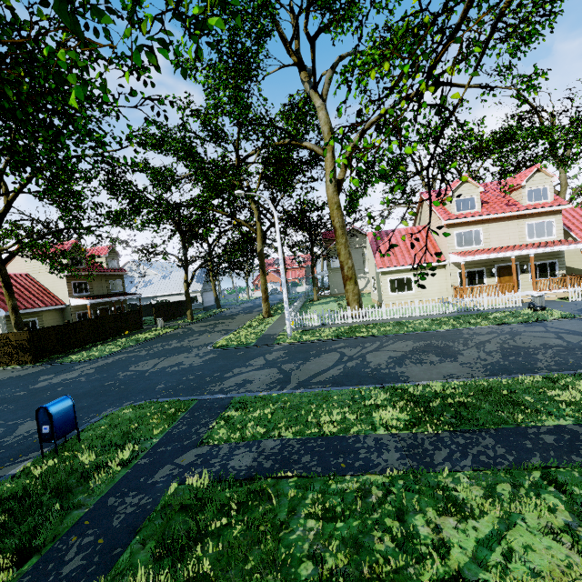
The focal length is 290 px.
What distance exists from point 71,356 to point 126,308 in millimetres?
17378

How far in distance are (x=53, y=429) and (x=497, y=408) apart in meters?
10.4

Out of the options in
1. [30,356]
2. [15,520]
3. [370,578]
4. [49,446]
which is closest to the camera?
[370,578]

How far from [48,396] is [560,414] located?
16577mm

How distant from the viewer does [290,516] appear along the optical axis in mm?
4352

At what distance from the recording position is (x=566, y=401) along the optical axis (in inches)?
260

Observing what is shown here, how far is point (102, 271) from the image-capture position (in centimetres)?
3134

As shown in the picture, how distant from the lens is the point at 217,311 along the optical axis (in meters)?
40.2

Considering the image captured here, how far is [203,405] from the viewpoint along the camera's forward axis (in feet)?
29.9

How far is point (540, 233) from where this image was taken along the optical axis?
21500mm

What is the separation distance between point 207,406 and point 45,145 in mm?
7498

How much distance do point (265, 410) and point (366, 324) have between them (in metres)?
12.0

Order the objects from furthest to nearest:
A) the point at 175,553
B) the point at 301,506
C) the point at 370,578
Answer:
the point at 301,506
the point at 175,553
the point at 370,578

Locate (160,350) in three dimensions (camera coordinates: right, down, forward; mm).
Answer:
(-8275, 3777, 18453)

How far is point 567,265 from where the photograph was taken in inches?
932

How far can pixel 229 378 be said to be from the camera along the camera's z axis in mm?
11414

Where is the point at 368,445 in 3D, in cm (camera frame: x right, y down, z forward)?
(158, 312, 590)

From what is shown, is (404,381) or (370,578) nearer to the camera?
(370,578)

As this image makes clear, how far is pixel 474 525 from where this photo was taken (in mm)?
3834

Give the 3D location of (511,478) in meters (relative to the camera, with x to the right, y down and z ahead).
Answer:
(3.49, 2.97, 4.60)

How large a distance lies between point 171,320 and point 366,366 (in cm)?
2963

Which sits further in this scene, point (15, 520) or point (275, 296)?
point (275, 296)

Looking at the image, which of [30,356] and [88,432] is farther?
[30,356]
